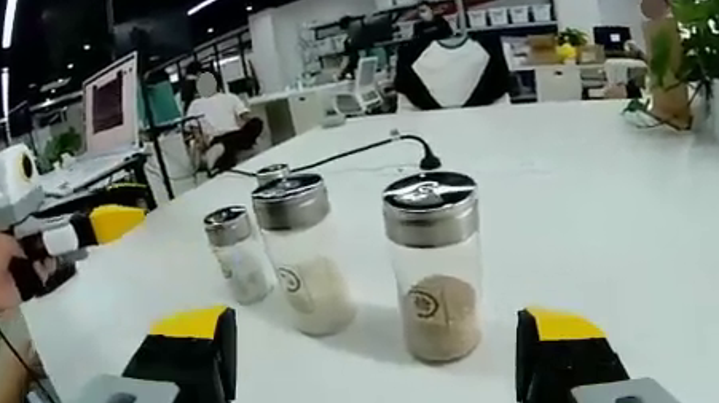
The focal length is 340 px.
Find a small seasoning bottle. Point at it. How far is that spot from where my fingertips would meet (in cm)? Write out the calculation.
Where the fingertips would meet: pixel (403, 301), depth ≈ 12.8 cm
Small seasoning bottle: pixel (431, 209), depth ≈ 16.3 cm
Forward = object depth - fingertip depth = 16.3 - 12.8 = 3.5 cm
Right of the fingertips ≈ 1.6 cm
Down from the fingertips ≈ -3.3 cm
Distance = √(forward² + right² + down²) = √(3.5² + 1.6² + (-3.3)²) = 5.1 cm
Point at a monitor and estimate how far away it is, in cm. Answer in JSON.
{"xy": [112, 89], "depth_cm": 66.8}
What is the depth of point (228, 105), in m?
2.462
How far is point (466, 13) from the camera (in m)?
4.401
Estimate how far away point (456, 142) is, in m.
0.711
